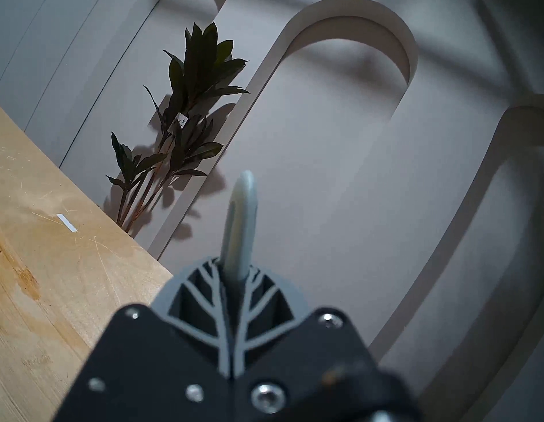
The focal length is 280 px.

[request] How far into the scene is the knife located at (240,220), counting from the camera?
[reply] About 9.9 centimetres
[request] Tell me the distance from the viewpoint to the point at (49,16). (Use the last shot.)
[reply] About 160.3 centimetres
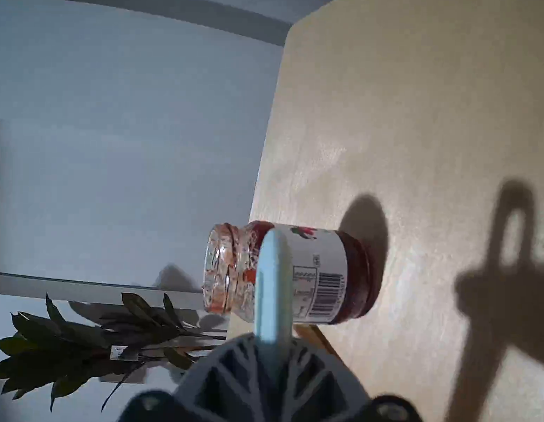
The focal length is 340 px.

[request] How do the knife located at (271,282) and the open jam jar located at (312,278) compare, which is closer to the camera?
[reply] The knife
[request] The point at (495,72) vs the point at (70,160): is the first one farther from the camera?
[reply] No
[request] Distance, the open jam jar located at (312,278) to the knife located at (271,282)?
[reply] About 8.1 centimetres
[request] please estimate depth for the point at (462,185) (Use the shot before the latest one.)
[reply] About 135.2 centimetres
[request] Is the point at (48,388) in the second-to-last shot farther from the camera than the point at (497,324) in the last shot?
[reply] Yes
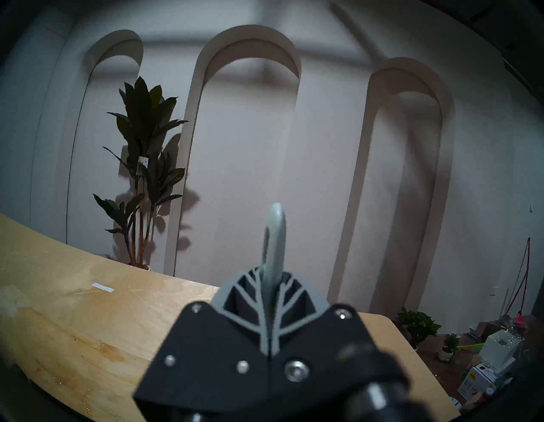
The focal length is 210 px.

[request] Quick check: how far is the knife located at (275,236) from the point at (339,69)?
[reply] About 173.9 centimetres
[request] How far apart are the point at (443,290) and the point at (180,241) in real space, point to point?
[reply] About 225.8 centimetres
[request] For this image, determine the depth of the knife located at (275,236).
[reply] About 10.2 centimetres
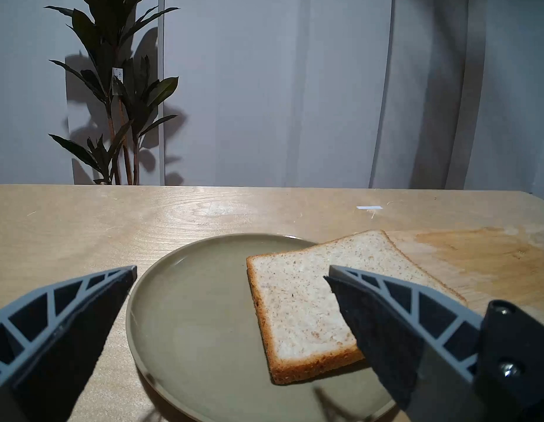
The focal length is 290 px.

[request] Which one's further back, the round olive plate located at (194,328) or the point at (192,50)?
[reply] The point at (192,50)
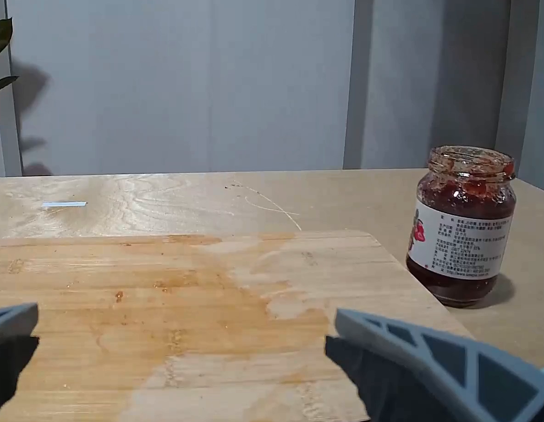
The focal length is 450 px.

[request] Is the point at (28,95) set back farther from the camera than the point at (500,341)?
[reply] Yes
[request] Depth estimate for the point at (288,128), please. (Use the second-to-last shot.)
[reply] About 179.8 centimetres
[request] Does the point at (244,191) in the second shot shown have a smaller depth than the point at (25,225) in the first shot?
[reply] No
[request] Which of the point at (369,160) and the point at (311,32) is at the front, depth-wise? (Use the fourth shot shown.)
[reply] The point at (311,32)
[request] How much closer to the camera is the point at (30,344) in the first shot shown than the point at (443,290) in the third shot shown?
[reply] 132.7 centimetres
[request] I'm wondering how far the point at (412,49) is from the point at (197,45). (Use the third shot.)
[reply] About 170.6 centimetres
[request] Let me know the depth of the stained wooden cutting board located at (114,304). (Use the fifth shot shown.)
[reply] About 23.2 centimetres
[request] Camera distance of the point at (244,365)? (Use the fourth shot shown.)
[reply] About 17.1 centimetres
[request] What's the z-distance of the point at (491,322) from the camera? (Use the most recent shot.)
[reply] About 27.3 centimetres
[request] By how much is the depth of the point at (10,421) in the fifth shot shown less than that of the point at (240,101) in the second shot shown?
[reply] 134.5 centimetres
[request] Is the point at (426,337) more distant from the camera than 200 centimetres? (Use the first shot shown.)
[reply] No
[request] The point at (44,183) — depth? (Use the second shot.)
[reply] About 154.2 centimetres
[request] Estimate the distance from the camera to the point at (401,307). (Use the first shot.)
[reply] About 155.3 centimetres
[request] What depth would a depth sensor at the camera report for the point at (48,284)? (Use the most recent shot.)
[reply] About 24.3 centimetres
